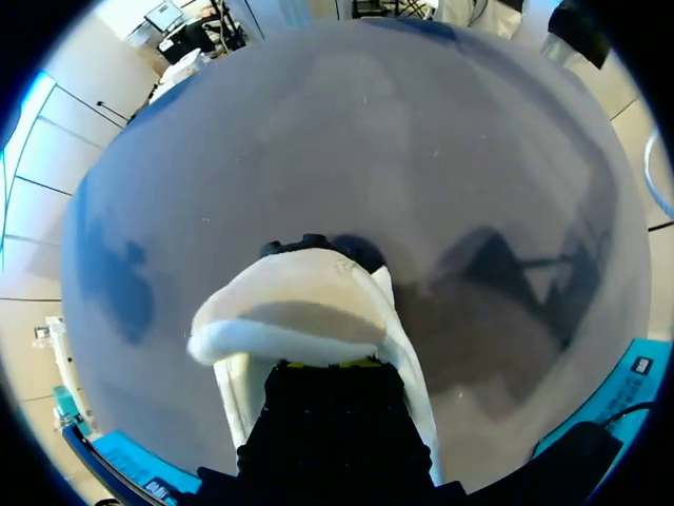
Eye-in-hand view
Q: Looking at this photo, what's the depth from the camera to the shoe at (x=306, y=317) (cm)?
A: about 5.9 centimeters
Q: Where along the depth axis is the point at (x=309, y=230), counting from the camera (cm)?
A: about 16.6 centimeters
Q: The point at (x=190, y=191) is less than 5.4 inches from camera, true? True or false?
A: false
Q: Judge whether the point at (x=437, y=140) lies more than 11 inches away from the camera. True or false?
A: false
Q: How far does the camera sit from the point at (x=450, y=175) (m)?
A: about 0.156 meters
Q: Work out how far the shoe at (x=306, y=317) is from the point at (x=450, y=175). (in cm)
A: about 16.4 centimeters
